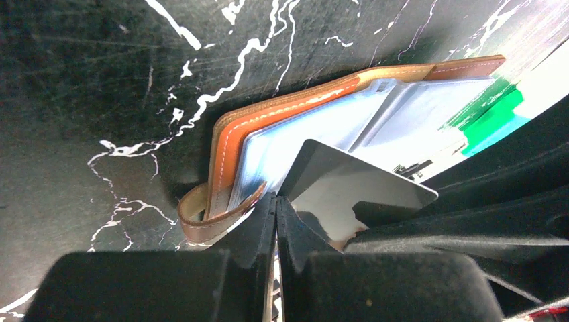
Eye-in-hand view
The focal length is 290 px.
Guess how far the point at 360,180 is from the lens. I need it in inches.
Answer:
5.0
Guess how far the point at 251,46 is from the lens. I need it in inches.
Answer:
2.7
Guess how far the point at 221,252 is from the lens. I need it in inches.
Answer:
1.3
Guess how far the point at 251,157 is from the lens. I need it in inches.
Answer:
3.8
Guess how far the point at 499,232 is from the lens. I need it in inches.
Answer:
4.1
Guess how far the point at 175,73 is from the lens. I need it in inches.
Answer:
2.5
